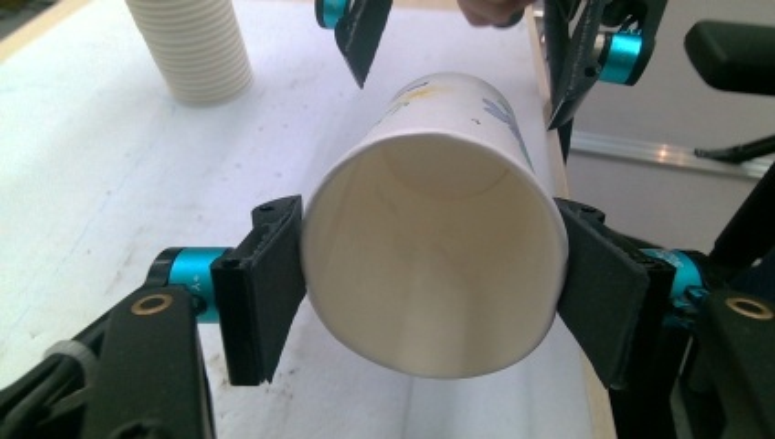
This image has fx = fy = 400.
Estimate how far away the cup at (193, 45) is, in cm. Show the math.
Real size ~ 6.7 cm
Endpoints: (154, 57), (239, 32)
Size in pixels = sqrt((239 - 154)**2 + (57 - 32)**2) = 89 px
Distance from the camera = focal length * real size / size in pixels = 400 * 6.7 / 89 = 30.1 cm
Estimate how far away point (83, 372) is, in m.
0.065
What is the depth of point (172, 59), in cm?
30.3
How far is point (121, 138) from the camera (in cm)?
30.9
